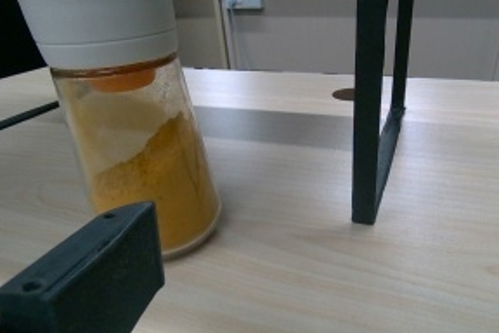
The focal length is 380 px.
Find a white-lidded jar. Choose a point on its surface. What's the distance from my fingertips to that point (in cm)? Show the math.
Where the fingertips would meet: pixel (333, 209), depth ≈ 11.2 cm
White-lidded jar: pixel (99, 21), depth ≈ 8.6 cm
Ahead = object depth − fingertip depth = 8.6 − 11.2 = -2.6 cm
Right of the fingertips ≈ -5.5 cm
Down from the fingertips ≈ -4.4 cm
Distance = √(ahead² + right² + down²) = √((-2.6)² + (-5.5)² + (-4.4)²) = 7.5 cm
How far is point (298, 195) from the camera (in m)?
0.161
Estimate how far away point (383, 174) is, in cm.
16.3
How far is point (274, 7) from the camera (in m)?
1.124
